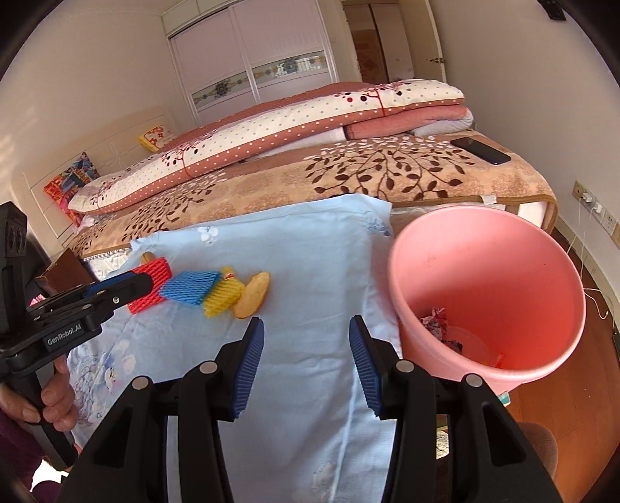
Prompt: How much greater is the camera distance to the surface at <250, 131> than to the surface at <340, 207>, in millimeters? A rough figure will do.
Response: The surface at <250, 131> sits 219 mm further back.

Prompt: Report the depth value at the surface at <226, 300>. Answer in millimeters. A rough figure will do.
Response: That's 243 mm.

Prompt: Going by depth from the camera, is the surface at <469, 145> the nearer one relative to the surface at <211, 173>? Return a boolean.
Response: true

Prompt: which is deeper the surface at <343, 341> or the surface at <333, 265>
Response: The surface at <333, 265>, it's more distant.

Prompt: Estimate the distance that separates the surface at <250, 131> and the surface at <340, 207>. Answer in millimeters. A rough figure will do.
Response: Estimated: 412 mm.

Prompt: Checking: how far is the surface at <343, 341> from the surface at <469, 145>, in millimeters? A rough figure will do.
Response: My estimate is 530 mm.

